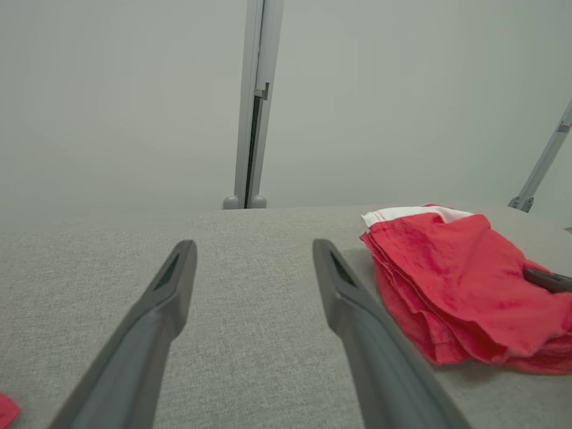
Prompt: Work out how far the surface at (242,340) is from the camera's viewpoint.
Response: 20 cm

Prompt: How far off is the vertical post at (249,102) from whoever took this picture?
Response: 64 cm

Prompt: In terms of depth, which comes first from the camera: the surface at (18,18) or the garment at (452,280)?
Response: the garment at (452,280)

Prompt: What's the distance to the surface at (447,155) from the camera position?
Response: 89 cm

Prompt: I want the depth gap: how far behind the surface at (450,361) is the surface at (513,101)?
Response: 68 cm

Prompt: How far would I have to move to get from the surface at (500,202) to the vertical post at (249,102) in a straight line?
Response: 97 cm

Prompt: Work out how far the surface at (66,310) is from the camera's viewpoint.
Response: 20 cm

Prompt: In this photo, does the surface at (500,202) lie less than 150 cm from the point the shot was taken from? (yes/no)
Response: yes

